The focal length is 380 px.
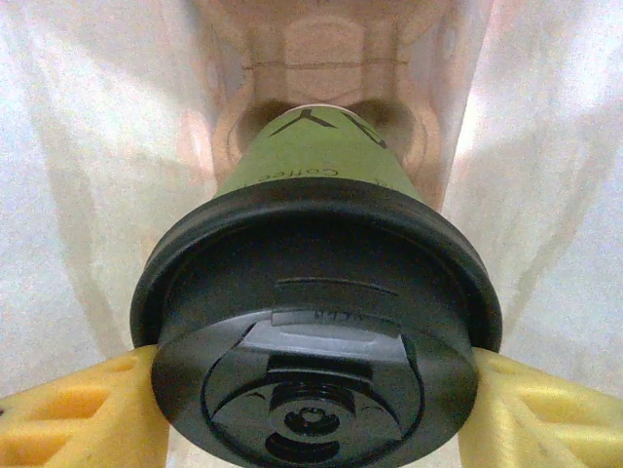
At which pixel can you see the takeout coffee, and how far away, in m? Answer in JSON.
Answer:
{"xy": [316, 322], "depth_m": 0.063}

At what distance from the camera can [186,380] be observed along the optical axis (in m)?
0.07

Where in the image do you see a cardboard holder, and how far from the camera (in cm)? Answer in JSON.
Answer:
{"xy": [321, 58], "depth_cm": 16.9}

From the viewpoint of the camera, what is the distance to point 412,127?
18.7 cm

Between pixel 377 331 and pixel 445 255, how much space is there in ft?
0.08

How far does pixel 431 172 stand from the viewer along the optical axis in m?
0.20

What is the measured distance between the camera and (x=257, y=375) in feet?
0.23

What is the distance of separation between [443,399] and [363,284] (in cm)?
3.1

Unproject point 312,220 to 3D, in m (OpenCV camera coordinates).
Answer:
(0.001, -0.003, 0.073)

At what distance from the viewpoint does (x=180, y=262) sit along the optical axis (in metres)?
0.08

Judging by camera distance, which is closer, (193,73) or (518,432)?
(518,432)

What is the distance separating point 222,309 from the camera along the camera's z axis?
6.5 centimetres

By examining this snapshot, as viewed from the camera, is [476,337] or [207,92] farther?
[207,92]

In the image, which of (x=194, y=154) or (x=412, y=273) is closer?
(x=412, y=273)

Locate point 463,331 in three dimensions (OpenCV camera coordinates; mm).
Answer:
(31, 19, 76)

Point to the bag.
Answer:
(78,175)

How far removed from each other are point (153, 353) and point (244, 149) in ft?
0.41

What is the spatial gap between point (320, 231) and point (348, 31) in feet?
0.41

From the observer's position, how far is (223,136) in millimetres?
183

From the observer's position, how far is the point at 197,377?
7.3 centimetres
